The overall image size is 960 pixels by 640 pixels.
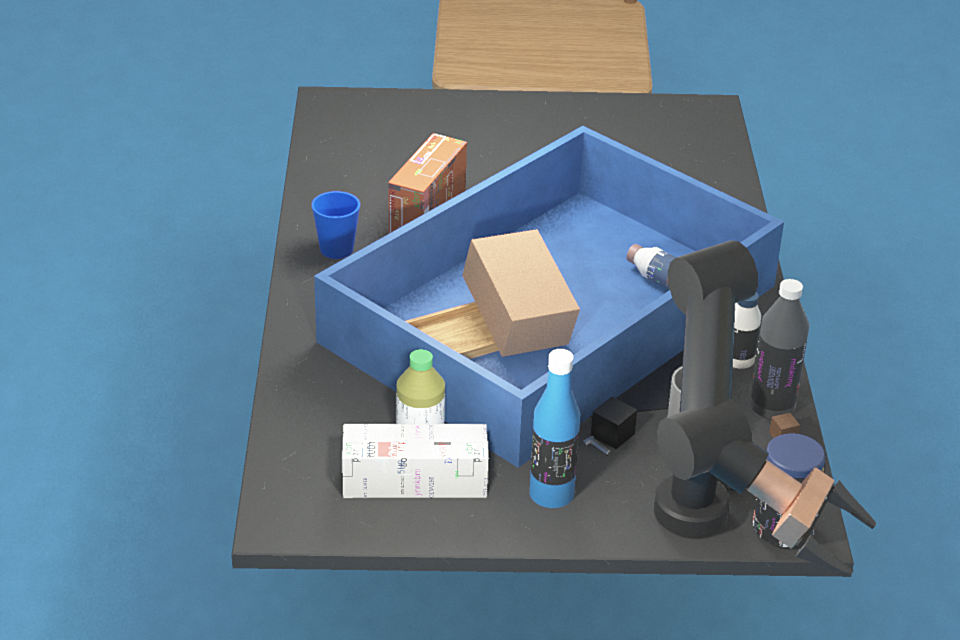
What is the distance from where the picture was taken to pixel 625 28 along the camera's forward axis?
3821mm

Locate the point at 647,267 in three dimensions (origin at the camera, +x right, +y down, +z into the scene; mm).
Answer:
(258, -81, 2811)

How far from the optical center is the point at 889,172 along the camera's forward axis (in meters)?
4.27

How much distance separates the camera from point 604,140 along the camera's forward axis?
2947 mm

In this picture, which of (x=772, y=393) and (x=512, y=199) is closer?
(x=772, y=393)

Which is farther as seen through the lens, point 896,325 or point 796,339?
point 896,325

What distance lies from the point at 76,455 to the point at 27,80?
144.5 cm

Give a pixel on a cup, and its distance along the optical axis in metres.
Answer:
[336, 223], 2.816 metres

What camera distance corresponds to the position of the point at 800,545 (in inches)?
80.63

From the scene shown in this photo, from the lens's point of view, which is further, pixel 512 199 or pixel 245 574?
pixel 245 574

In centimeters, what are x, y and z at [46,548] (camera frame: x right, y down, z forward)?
(-75.7, 39.9, 318.5)

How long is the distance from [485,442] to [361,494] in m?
0.18

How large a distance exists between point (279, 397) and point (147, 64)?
2.20 m

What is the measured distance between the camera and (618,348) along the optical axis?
254.8 cm

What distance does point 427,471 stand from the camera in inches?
94.46

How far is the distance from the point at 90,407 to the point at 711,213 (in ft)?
4.35

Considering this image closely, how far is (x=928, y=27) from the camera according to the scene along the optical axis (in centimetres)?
486.1

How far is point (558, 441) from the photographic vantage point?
2349mm
